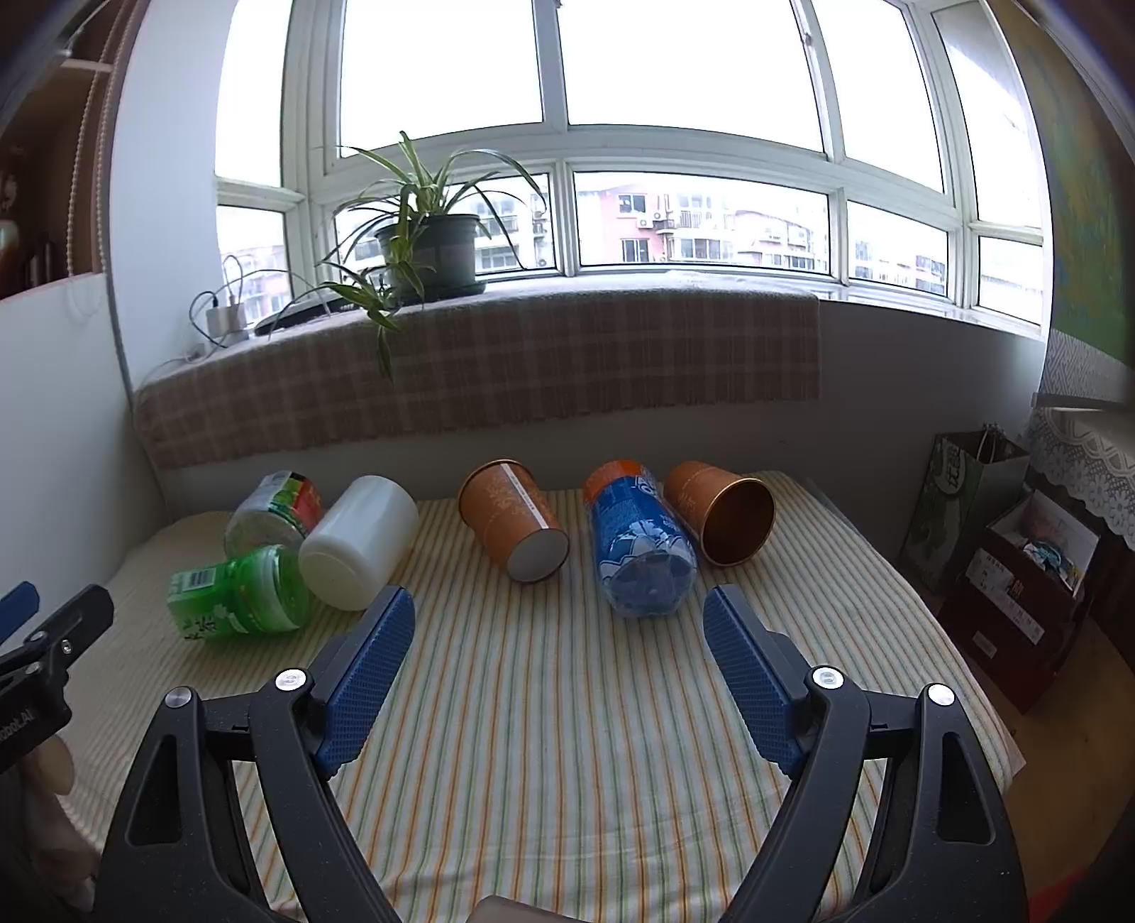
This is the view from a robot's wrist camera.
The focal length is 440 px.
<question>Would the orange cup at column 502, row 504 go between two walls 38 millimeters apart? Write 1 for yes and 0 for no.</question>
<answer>0</answer>
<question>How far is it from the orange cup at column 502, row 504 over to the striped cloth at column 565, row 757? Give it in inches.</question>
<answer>about 7.4 inches</answer>
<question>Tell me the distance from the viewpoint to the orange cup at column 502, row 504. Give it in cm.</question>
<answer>about 32.7 centimeters</answer>
